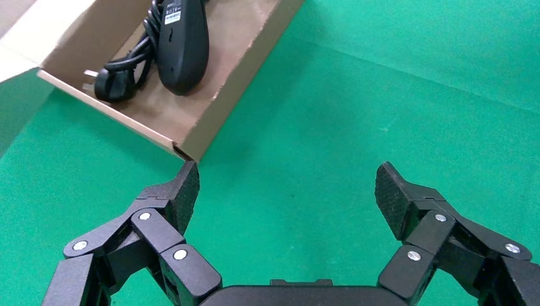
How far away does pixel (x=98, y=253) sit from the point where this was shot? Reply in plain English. Somewhere near 90 millimeters.
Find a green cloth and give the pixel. (x=356, y=95)
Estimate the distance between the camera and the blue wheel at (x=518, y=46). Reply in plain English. I can't find the blue wheel in this picture.
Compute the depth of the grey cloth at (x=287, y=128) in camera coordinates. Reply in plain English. This image doesn't seem to have a grey cloth in it.
